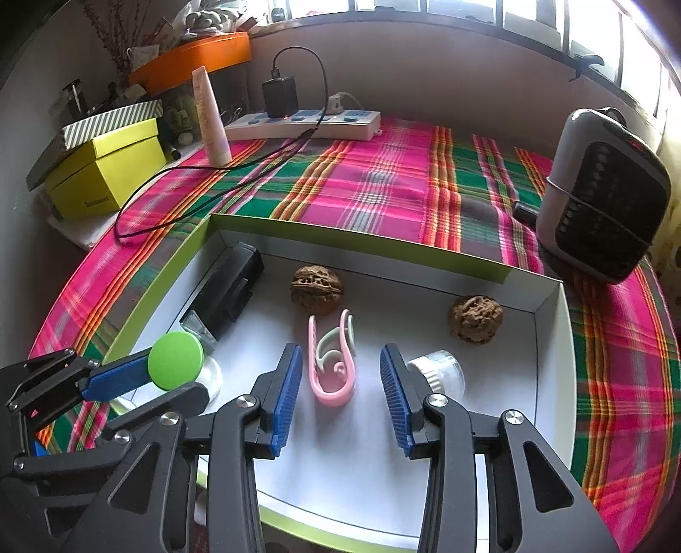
1. Compare the depth of the box at pixel (238, 223) and the pink clip at pixel (330, 374); which is closer to the camera? Answer in JSON.
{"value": "pink clip"}
2. Compare the depth of the spot at pixel (373, 218) and the black case at pixel (232, 293); which is closer to the camera? Answer in JSON.
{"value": "black case at pixel (232, 293)"}
3. Compare the depth of the bright checked cloth at pixel (383, 179) and the green-capped bottle at pixel (176, 362); which is closer to the camera? Answer in JSON.
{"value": "green-capped bottle"}
4. Compare the depth of the spot at pixel (188, 267) and the spot at pixel (552, 352); which is closer to the camera? Answer in JSON.
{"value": "spot at pixel (552, 352)"}
5. Compare the depth of the spot at pixel (306, 499) and the spot at pixel (247, 163); which is closer to the camera? Answer in JSON.
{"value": "spot at pixel (306, 499)"}
